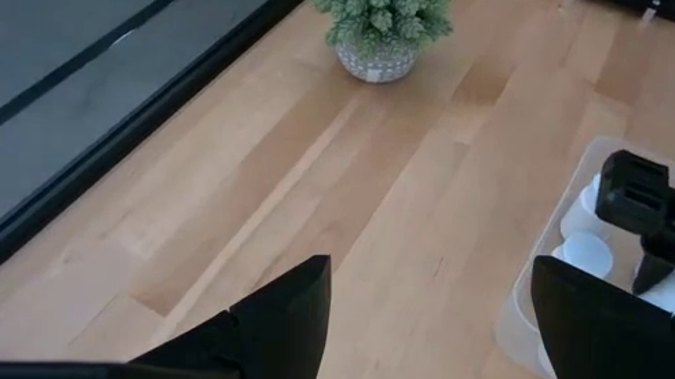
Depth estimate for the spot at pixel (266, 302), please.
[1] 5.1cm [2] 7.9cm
2
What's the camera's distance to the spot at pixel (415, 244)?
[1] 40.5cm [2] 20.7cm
1
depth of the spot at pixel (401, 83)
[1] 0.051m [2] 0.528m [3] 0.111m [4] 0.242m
2
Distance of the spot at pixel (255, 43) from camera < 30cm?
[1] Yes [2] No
2
